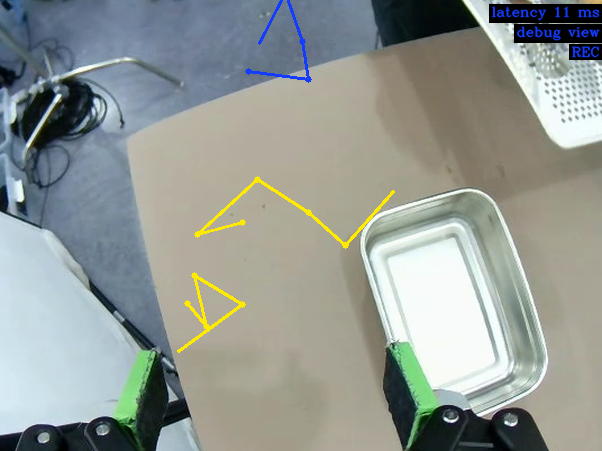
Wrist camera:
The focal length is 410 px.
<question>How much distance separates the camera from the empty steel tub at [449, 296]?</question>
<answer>36.5 centimeters</answer>
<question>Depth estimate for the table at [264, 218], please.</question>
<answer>40.9 centimeters</answer>
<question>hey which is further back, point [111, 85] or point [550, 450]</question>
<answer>point [111, 85]</answer>
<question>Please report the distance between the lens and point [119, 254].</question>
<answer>162.6 centimeters</answer>
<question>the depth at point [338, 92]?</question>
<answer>44.9 centimeters</answer>
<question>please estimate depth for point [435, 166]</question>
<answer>40.9 centimeters</answer>
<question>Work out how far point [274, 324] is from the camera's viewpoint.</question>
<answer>37.5 centimeters</answer>
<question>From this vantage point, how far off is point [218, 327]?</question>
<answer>37.9 centimeters</answer>
